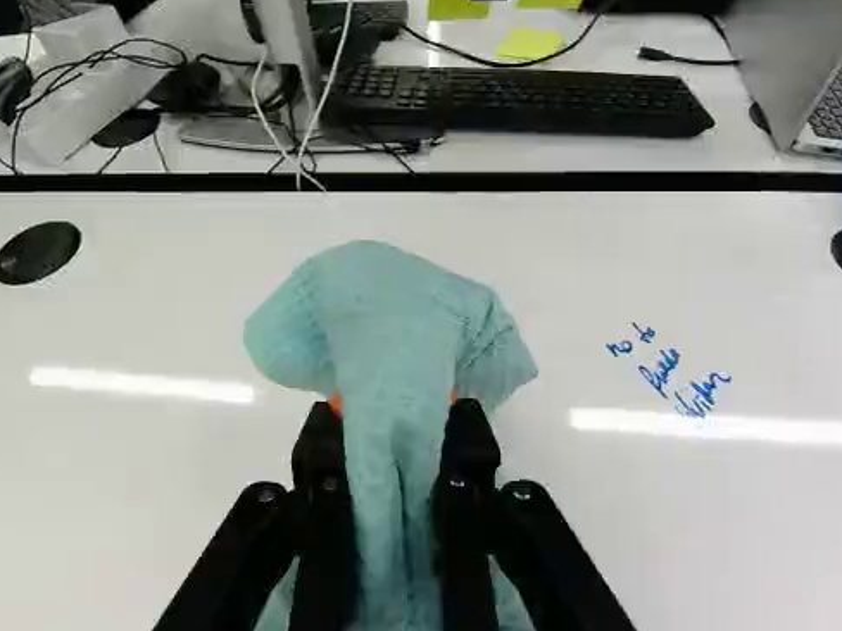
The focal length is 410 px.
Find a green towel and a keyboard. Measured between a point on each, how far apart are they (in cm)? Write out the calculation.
Green towel: at (392, 312), depth ~ 15.3 cm
Keyboard: at (523, 100), depth ~ 46.7 cm
Offset in the image plane ~ 28.7 cm
Depth offset = 46.7 - 15.3 = 31.4 cm
Total distance = sqrt(offset in the image plane**2 + depth offset**2) = sqrt(28.7**2 + 31.4**2) = 42.5 cm
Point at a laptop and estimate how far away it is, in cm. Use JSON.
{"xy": [841, 45], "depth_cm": 34.8}
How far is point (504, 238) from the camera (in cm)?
39.7
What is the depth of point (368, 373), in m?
0.14
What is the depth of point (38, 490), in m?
0.29
